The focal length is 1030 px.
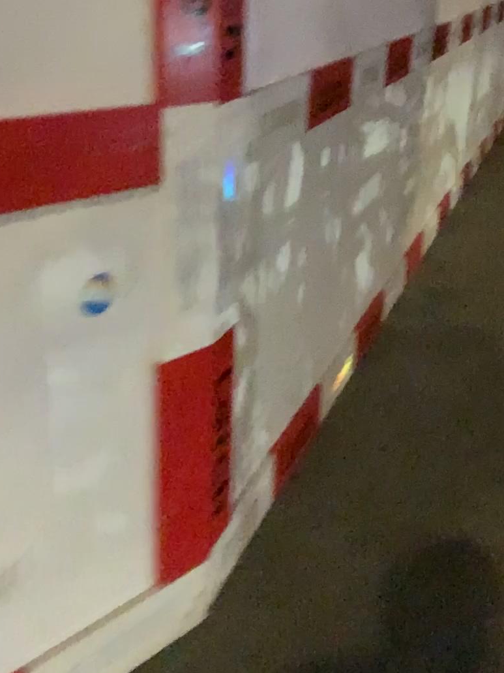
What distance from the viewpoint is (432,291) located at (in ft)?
15.1

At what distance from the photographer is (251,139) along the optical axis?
223cm

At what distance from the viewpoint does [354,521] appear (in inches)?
108

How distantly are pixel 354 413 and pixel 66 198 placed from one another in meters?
1.83

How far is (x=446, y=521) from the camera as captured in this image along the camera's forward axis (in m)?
2.76

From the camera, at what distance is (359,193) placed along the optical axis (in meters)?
3.40

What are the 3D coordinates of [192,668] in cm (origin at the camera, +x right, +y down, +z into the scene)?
(-12, 68, 219)

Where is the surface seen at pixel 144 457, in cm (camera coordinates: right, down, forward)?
(-21, 24, 209)

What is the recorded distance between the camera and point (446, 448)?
3178 mm

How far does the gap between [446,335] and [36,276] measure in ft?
8.53

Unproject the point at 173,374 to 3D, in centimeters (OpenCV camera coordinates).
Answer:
(-16, 8, 209)

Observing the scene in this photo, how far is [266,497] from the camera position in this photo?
9.06 feet

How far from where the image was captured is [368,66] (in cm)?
322

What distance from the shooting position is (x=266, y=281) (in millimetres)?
2485
